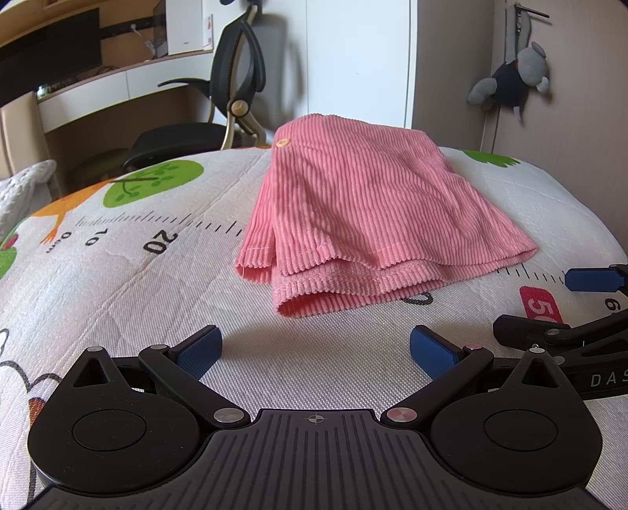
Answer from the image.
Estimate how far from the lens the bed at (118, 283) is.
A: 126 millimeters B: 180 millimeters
B
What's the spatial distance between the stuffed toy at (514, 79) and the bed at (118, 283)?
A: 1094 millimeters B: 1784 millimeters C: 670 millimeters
A
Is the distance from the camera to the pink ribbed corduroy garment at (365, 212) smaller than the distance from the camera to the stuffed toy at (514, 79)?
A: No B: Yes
B
